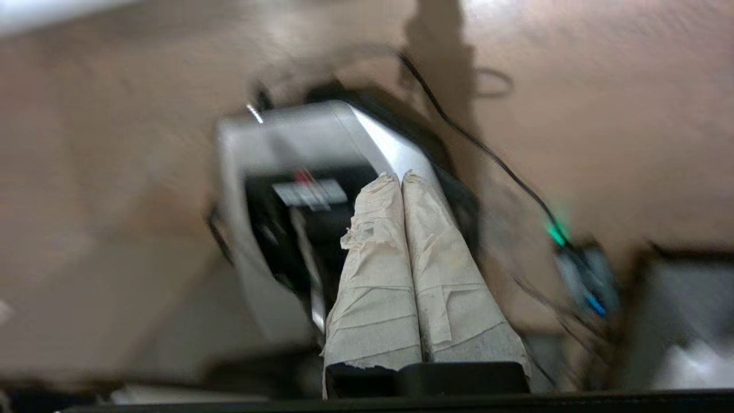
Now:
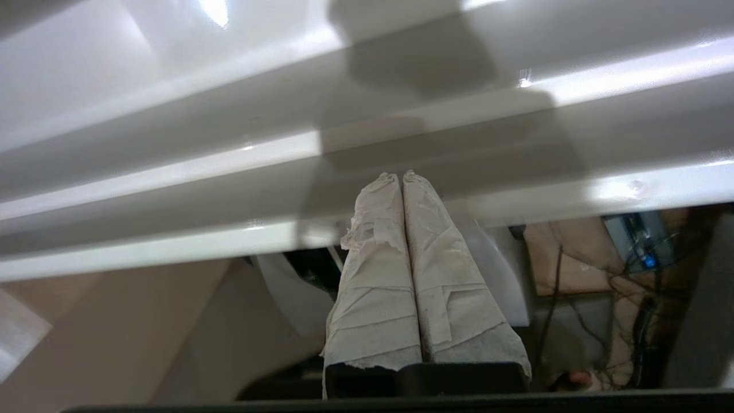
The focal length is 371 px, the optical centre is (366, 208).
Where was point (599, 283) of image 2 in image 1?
[551, 322]
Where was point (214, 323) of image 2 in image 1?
[183, 313]
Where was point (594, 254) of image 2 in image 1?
[546, 291]
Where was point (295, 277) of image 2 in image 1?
[267, 274]
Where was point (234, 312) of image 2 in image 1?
[204, 306]
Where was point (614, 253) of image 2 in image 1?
[564, 292]
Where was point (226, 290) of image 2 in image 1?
[199, 284]
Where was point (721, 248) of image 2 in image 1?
[652, 293]
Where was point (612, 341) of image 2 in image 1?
[560, 382]
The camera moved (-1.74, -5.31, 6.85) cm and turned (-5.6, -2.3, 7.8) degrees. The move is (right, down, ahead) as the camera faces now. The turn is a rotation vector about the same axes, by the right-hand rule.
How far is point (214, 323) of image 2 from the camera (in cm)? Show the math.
Match in image 1: (183, 313)
Lens distortion: small
Without the rotation = (183, 313) rotated by (5.6, 2.3, -7.8) degrees = (218, 295)
Shift in y = 295 - 323 = -28 px
Pixels from centre = 295 - 208 = 87 px
Depth = (focal length * move down - pixels from centre * move ahead) / shift = (371 * (-5.31) - 87 * 6.85) / (-28) = (-1970.01 - 595.95) / (-28) = -2565.96 / (-28) = 91.6 cm
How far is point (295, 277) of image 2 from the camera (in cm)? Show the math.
Match in image 1: (267, 274)
Lens distortion: small
Without the rotation = (267, 274) rotated by (5.6, 2.3, -7.8) degrees = (291, 248)
Shift in y = 248 - 277 = -29 px
Pixels from centre = 248 - 208 = 40 px
Depth = (focal length * move down - pixels from centre * move ahead) / shift = (371 * (-5.31) - 40 * 6.85) / (-29) = (-1970.01 - 274) / (-29) = -2244.01 / (-29) = 77.4 cm
